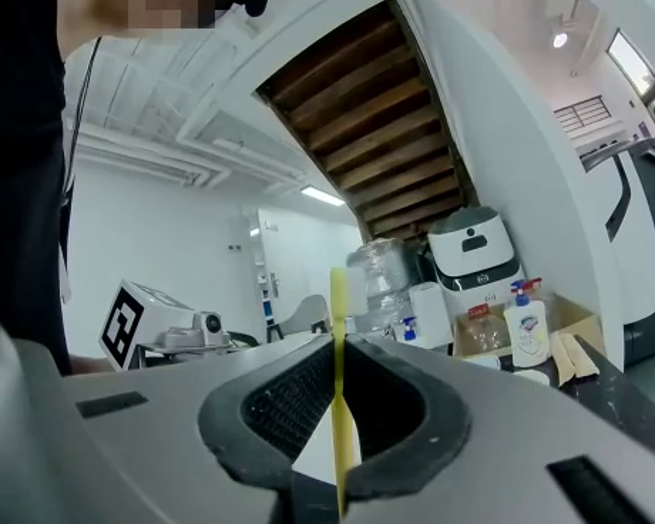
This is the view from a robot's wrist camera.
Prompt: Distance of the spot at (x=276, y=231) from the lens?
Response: About 3.01 m.

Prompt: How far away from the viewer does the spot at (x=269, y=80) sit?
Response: About 1.43 m.

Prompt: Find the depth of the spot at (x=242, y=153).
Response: About 1.96 m.

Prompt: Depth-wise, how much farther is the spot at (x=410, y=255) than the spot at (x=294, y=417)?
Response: About 1.65 m.

